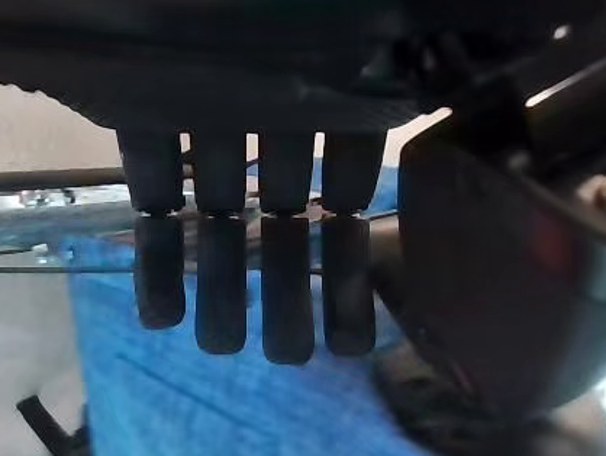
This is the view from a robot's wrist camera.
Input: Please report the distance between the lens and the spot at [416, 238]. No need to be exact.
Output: 8 cm
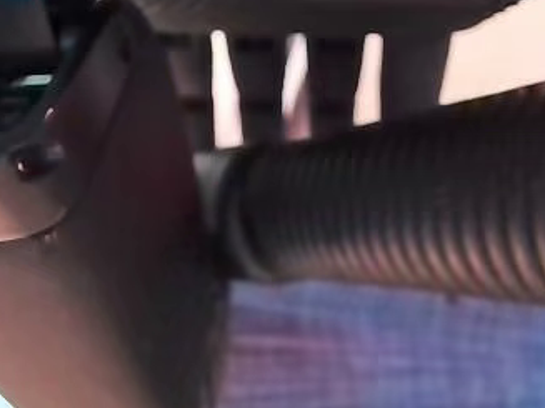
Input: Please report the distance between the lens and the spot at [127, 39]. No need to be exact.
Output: 6 cm
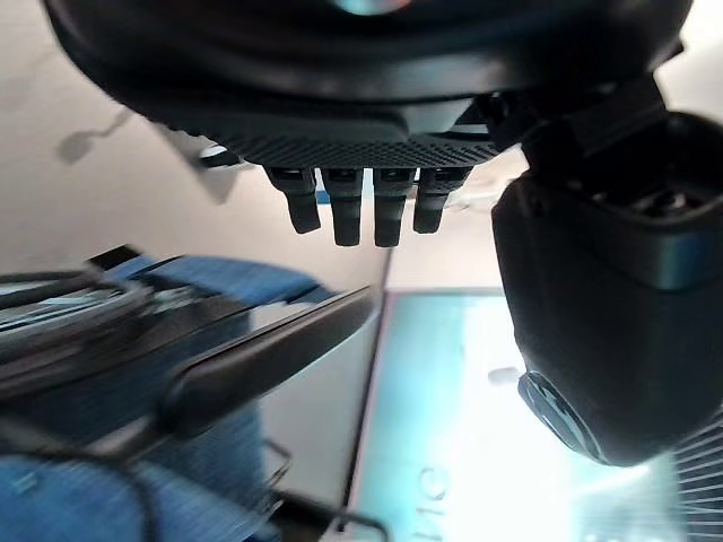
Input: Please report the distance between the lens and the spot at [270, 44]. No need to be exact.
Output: 4 cm
